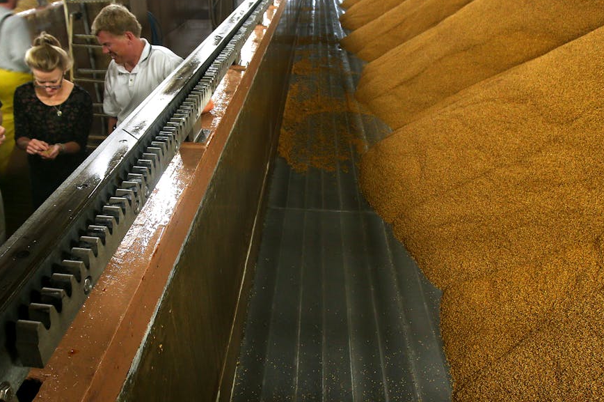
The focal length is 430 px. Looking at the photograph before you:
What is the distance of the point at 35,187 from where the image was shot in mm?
2396

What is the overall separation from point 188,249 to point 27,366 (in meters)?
0.57

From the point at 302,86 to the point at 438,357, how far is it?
3641 mm

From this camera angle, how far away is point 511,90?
299cm

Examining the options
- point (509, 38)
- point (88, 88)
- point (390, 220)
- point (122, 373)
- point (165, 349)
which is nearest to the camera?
point (122, 373)

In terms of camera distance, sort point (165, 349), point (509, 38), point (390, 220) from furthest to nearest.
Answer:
1. point (509, 38)
2. point (390, 220)
3. point (165, 349)

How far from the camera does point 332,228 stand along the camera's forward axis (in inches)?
105

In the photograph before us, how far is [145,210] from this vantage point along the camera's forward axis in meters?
1.17

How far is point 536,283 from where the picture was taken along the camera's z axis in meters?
1.95

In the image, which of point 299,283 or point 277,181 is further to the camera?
point 277,181

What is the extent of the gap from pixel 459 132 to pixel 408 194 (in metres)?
0.60

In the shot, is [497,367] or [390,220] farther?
[390,220]

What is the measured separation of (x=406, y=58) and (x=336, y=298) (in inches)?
125

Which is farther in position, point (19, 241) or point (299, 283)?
point (299, 283)

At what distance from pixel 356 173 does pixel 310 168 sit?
0.36 meters

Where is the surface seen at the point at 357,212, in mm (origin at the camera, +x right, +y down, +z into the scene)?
(356, 76, 2809)

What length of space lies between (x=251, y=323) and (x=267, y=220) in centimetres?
81

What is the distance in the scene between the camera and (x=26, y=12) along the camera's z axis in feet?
13.6

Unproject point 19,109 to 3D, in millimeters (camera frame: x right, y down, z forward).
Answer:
(-1525, -491, 2265)

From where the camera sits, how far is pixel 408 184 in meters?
2.83

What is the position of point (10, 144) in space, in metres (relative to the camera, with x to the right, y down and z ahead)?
(-1.89, -0.37, 2.73)

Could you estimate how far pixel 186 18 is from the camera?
9908 millimetres

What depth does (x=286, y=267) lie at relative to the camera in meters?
2.37
